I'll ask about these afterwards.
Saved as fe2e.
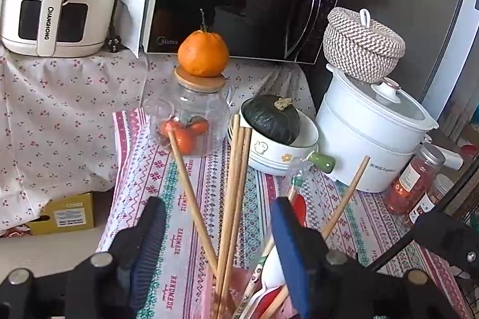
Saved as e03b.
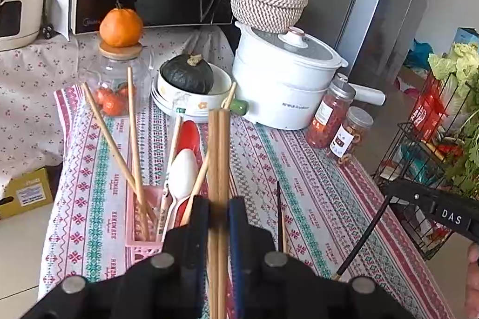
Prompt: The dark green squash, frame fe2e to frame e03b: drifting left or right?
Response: left

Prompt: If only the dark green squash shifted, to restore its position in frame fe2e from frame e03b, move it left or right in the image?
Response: right

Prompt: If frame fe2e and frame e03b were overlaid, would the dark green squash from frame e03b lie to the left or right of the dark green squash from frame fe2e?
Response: left

